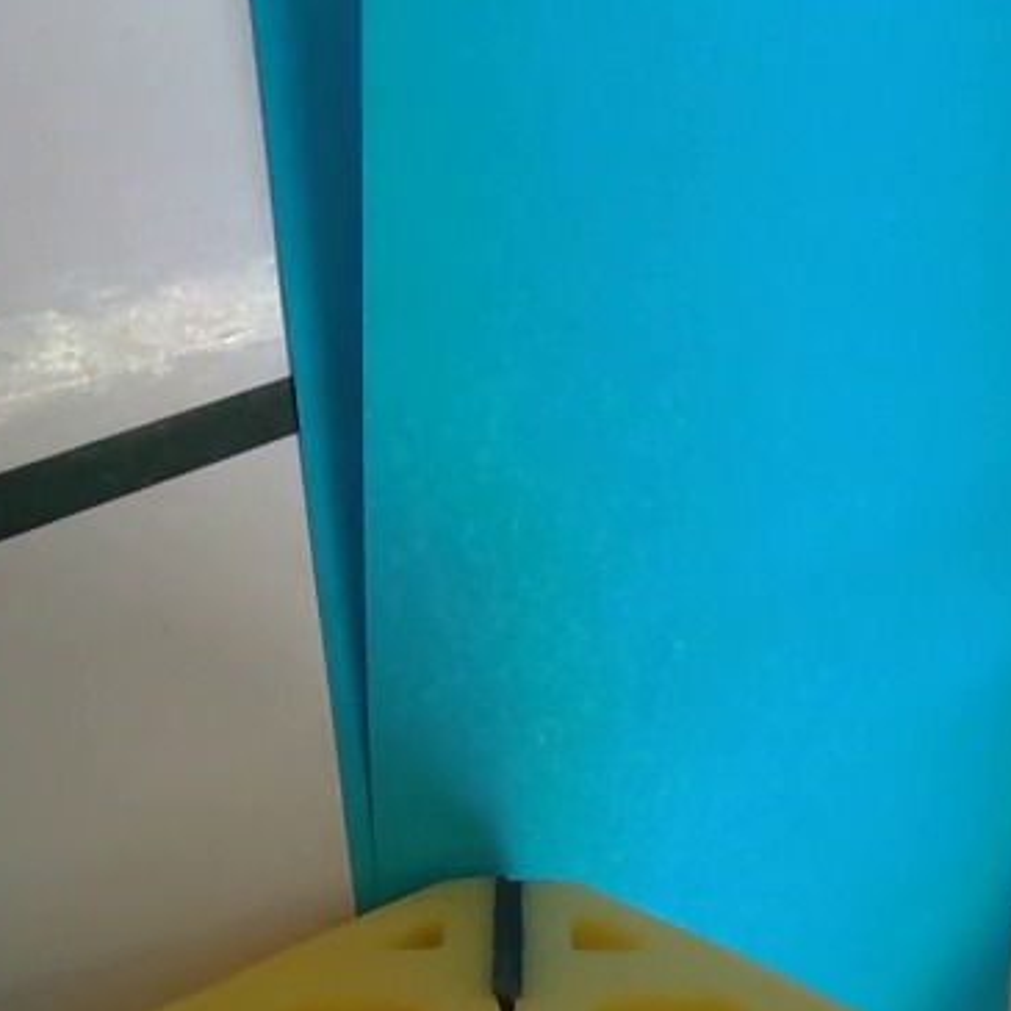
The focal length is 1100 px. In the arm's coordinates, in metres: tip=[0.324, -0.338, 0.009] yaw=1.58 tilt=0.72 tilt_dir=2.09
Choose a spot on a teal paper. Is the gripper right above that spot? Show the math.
Teal paper: at (718, 416)
Where the gripper would land: (490, 924)
Offset right in the image ≈ 0.025 m
Offset up in the image ≈ 0.044 m
Image right, in the arm's axes = (cos(yaw), sin(yaw)) = (cos(1.58), sin(1.58)) = (-0.009, 1.000)
Image up, in the arm's axes = (-sin(yaw), cos(yaw)) = (-1.000, -0.009)
Move = offset right * image right + offset up * image up = 0.025 * (-0.009, 1.000) + 0.044 * (-1.000, -0.009) = (-0.044, 0.025) m
New position = tip + move = (0.324, -0.338) + (-0.044, 0.025) = (0.280, -0.313) m
Distance to move = sqrt((-0.044)^2 + 0.025^2) = 0.051 m
Lined up (within 0.02 m)? 0.051 >= 0.02, so no
